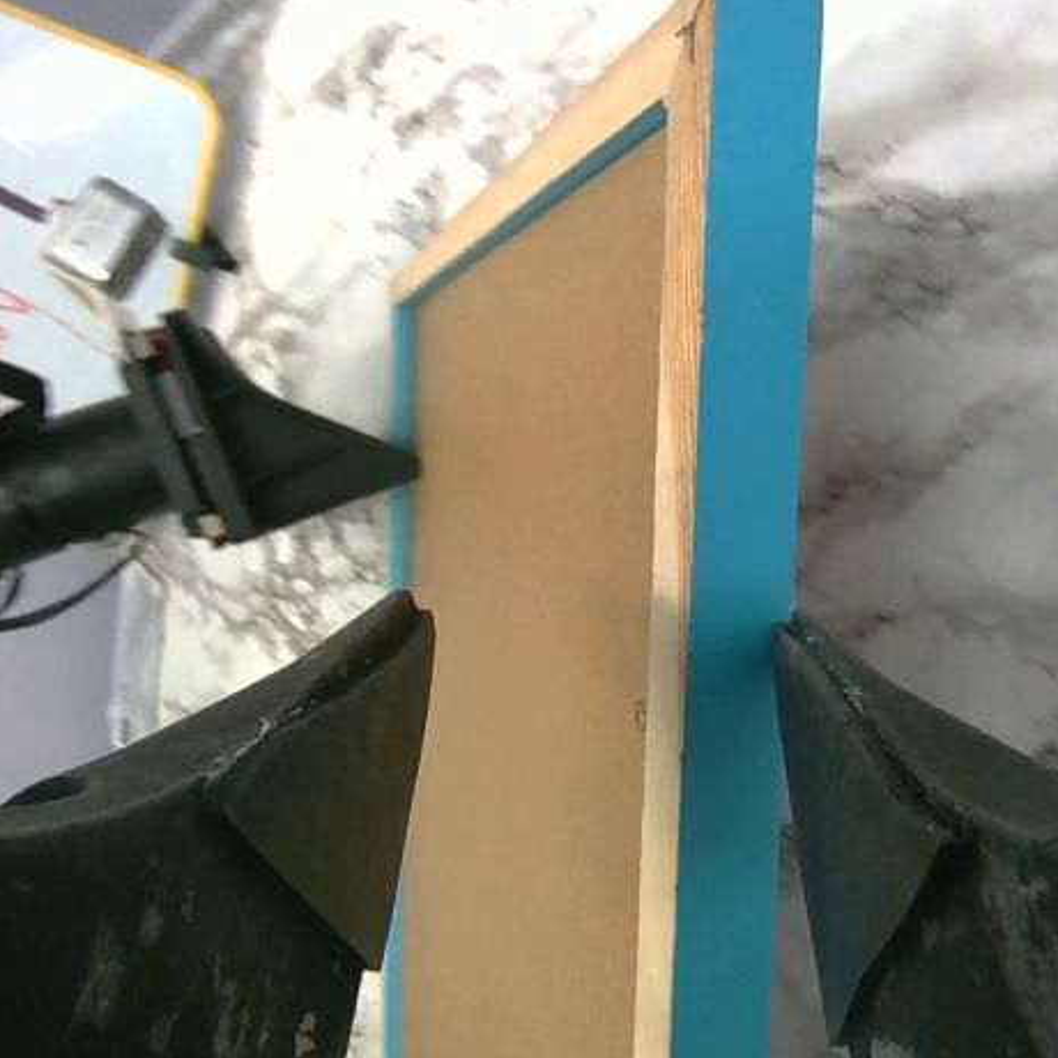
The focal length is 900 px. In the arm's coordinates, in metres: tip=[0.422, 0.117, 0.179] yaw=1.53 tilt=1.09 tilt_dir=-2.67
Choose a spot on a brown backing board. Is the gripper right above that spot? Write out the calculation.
Brown backing board: pixel (534, 346)
Going straight down, the gripper lands at: (992, 580)
Gap right in the picture ≈ -0.088 m
Gap up in the picture ≈ 0.069 m
Picture right, in the arm's axes = (cos(yaw), sin(yaw)) = (cos(1.53), sin(1.53)) = (0.041, 0.999)
Picture up, in the arm's axes = (-sin(yaw), cos(yaw)) = (-0.999, 0.041)
Move = gap right × picture right + gap up × picture up = -0.088 × (0.041, 0.999) + 0.069 × (-0.999, 0.041) = (-0.073, -0.085) m
New position = tip + move = (0.422, 0.117) + (-0.073, -0.085) = (0.349, 0.032) m
Length of the move = √((-0.073)² + (-0.085)²) = 0.112 m
Lined up (within 0.02 m)? 0.112 ≥ 0.02, so no
